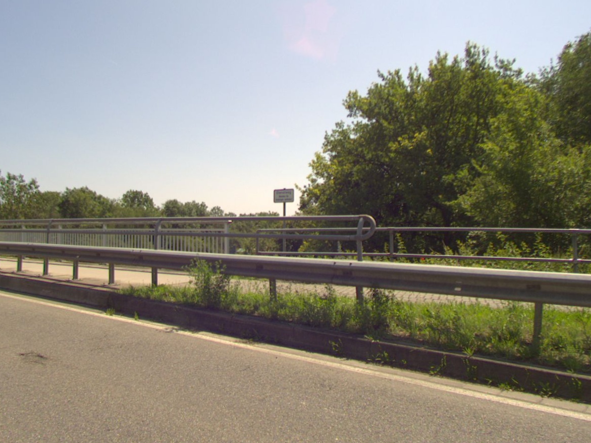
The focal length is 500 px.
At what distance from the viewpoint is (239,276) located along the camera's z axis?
7.22 meters

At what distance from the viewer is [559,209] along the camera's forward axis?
50.2 ft

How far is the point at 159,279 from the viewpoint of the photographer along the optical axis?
419 inches

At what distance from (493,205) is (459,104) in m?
13.3

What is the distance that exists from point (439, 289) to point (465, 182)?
16.6 meters

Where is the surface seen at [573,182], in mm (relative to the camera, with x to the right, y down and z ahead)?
(7867, -1080, 15455)

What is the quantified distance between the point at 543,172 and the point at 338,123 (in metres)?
12.4

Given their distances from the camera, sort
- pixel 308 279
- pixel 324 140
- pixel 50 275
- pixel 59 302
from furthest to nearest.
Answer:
pixel 324 140, pixel 50 275, pixel 59 302, pixel 308 279

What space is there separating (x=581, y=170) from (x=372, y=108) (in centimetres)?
1085

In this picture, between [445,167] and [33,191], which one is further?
[33,191]

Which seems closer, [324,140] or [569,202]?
[569,202]

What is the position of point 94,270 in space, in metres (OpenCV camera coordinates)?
(-5.28, 1.25, 12.69)

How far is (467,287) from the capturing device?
5.48 m

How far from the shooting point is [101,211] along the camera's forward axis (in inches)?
2881

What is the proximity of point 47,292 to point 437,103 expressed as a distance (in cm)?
1939

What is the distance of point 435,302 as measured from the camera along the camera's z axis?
7578mm

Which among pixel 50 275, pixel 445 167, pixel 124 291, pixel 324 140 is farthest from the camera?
pixel 324 140

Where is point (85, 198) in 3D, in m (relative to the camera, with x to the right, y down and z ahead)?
(-28.51, -3.01, 65.30)

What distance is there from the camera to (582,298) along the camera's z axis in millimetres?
4912

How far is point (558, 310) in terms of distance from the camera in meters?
5.63

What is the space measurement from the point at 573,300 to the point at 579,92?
2061cm

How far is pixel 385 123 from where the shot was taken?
22796mm

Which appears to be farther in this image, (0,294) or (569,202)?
(569,202)
